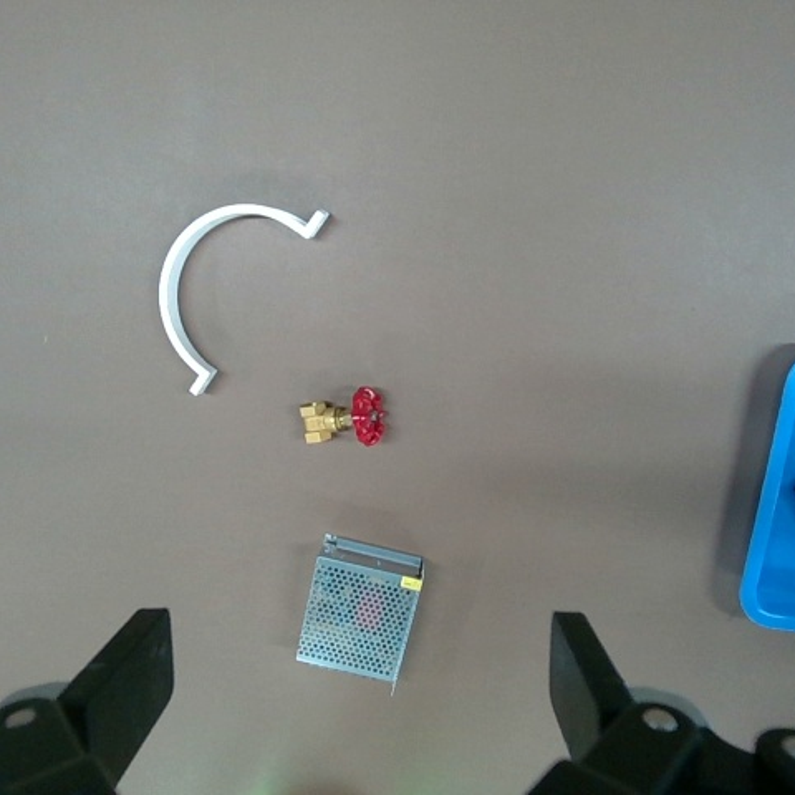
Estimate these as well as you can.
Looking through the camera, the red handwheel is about 55.7 centimeters away.
